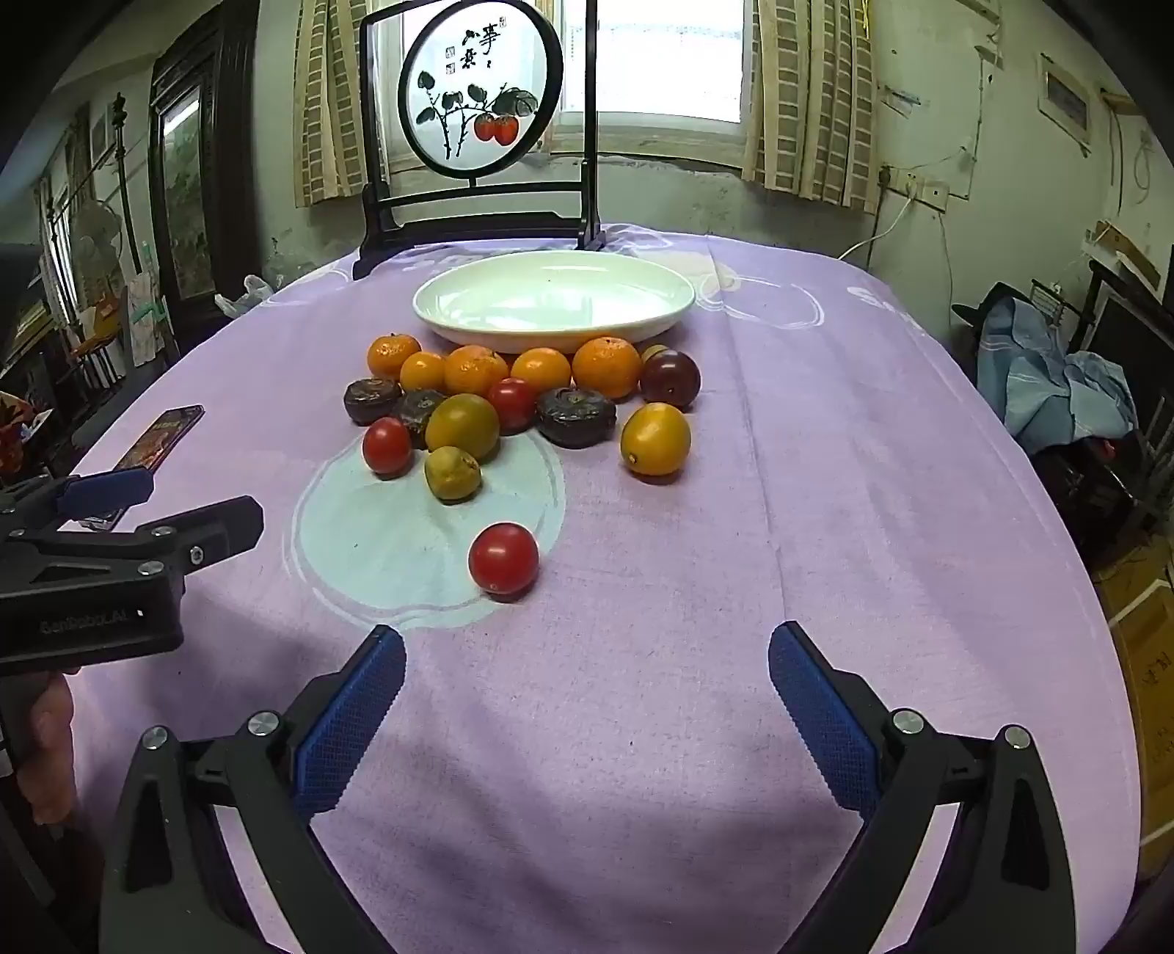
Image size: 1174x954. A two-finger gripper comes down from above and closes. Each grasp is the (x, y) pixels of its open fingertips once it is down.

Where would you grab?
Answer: [[448, 581], [563, 553]]

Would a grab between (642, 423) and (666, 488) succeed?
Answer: Yes

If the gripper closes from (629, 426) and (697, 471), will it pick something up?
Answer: Yes

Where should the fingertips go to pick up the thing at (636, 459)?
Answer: [[601, 446], [705, 459]]

